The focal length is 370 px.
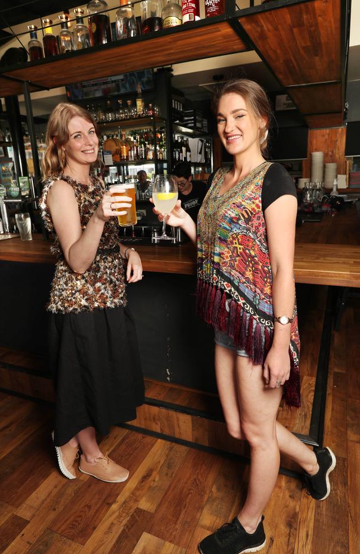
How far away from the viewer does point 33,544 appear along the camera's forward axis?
4.97 feet

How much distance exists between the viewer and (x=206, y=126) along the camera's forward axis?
6.27m

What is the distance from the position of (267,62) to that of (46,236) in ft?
6.03

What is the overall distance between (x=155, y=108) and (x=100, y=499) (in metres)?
4.65

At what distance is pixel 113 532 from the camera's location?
155cm

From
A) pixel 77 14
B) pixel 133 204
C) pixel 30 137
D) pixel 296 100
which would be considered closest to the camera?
pixel 133 204

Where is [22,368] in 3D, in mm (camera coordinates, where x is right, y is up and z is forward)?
(-1056, -611, 2473)

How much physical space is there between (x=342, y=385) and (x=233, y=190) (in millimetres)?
1881

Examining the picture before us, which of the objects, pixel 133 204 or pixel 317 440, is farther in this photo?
pixel 317 440

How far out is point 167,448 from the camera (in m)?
2.02

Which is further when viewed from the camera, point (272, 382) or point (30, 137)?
point (30, 137)

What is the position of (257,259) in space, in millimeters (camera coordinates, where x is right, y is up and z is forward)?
(246, 57, 1163)

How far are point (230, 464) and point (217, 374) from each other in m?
0.73

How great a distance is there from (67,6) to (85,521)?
18.3ft

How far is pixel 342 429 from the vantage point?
2083 mm

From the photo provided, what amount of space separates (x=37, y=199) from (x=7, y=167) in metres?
4.78

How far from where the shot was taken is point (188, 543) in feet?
4.90

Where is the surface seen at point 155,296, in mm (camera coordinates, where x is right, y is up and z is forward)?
(-139, -105, 2041)

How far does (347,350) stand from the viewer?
117 inches

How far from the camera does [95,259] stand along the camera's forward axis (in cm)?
155

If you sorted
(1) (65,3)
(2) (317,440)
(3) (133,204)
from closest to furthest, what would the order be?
1. (3) (133,204)
2. (2) (317,440)
3. (1) (65,3)

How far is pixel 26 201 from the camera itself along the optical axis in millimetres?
2761

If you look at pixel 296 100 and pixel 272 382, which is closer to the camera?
pixel 272 382
